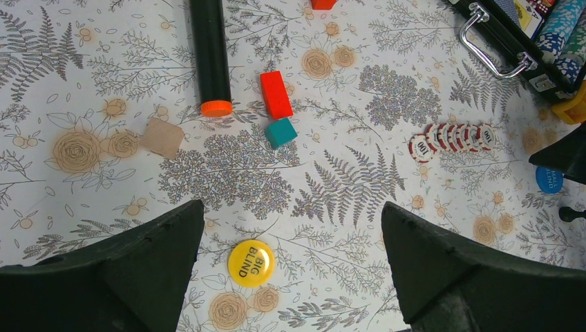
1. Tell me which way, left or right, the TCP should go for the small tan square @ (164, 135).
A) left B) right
A)
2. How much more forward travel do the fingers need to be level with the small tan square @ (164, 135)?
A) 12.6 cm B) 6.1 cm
A)
